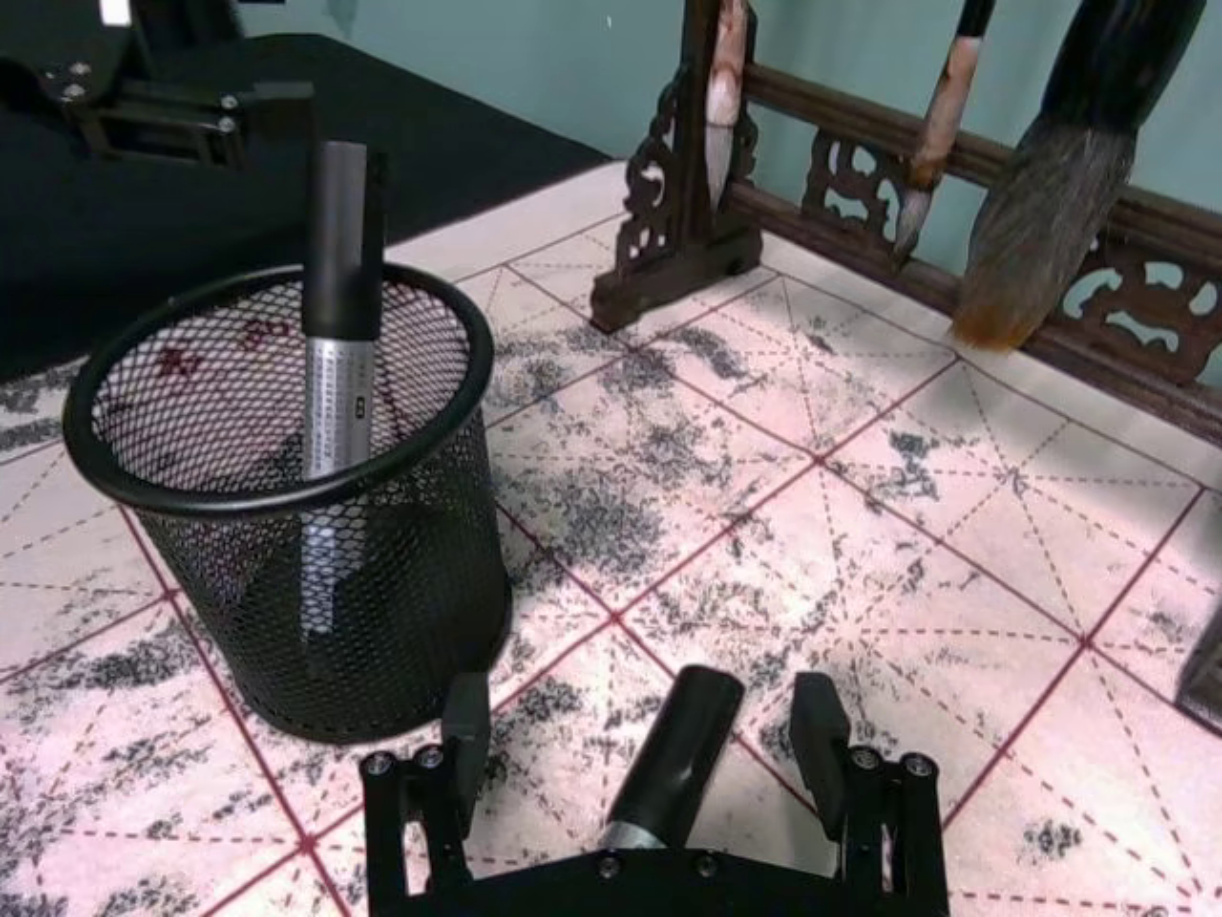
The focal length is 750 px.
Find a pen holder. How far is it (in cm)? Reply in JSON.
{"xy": [289, 554], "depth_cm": 14.9}
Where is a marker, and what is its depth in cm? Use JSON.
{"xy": [673, 751], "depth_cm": 18.1}
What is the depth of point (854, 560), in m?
0.243
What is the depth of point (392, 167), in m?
0.472
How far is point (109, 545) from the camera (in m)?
0.247
